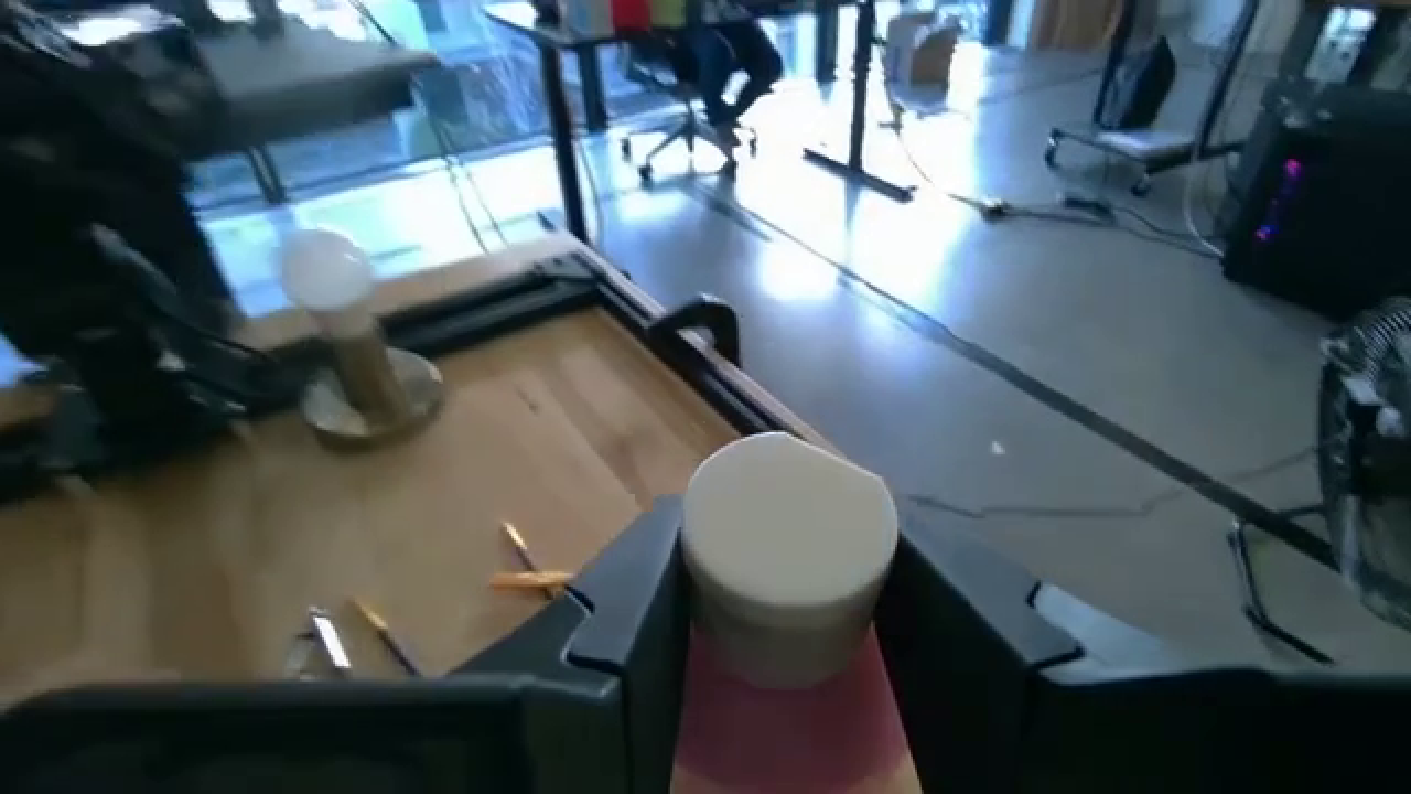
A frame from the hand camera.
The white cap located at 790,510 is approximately 23 mm in width.
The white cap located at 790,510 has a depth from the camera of 87 mm.
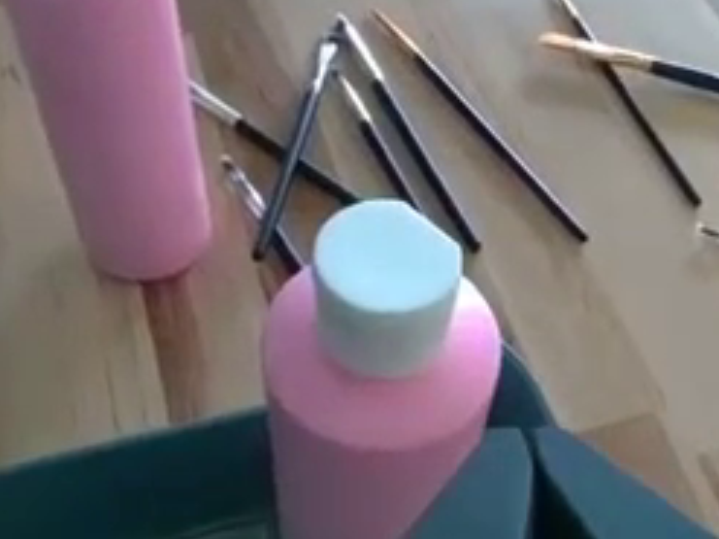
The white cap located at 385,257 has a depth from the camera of 170 mm.
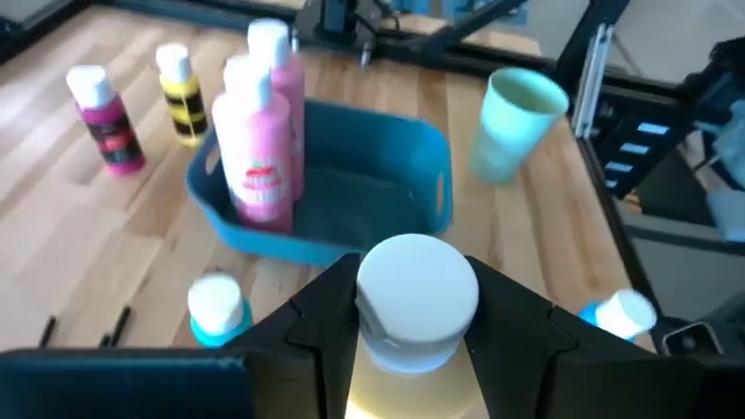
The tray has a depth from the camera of 396 mm.
